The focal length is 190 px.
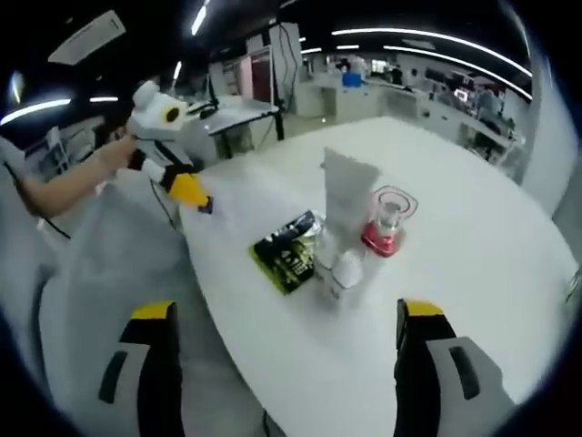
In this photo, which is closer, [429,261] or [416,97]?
[429,261]

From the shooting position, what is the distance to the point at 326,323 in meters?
0.225

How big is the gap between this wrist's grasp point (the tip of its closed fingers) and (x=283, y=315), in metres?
0.138

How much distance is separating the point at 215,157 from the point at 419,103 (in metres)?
2.070

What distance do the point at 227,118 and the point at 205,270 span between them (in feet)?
1.876

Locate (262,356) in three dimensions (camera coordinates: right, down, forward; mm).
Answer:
(-33, 175, 199)

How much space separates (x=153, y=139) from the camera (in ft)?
0.655

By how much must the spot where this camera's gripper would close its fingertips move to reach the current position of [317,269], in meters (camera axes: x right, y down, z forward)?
(0.023, 0.001, 0.086)

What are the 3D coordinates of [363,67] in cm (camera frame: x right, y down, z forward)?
(186.3, -375.3, 340.1)

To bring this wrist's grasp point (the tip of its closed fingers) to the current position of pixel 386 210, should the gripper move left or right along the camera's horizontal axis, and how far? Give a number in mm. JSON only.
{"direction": "right", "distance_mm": 69}

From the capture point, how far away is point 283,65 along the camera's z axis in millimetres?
3290

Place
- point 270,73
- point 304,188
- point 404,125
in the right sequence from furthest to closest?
point 404,125
point 270,73
point 304,188

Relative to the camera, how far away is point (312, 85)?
2928mm

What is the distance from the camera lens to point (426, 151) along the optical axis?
1.870 feet

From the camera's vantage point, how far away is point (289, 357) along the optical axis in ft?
0.644

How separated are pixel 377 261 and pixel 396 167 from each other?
0.436m

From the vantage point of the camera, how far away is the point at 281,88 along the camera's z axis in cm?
363.0

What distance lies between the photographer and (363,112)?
225.8cm

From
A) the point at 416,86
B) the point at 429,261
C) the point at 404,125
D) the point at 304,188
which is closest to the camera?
the point at 429,261

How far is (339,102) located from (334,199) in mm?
3074

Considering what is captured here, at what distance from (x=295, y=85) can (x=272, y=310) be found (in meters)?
4.118

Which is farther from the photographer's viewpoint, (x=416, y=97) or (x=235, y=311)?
(x=416, y=97)

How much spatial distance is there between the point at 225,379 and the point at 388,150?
0.737 meters

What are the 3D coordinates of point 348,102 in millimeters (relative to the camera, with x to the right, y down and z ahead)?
(905, -1744, 2392)

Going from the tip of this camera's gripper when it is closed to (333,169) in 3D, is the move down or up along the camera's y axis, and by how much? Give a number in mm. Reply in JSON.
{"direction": "up", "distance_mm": 102}

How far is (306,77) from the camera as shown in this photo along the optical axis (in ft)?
11.012

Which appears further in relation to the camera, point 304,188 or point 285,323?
point 304,188
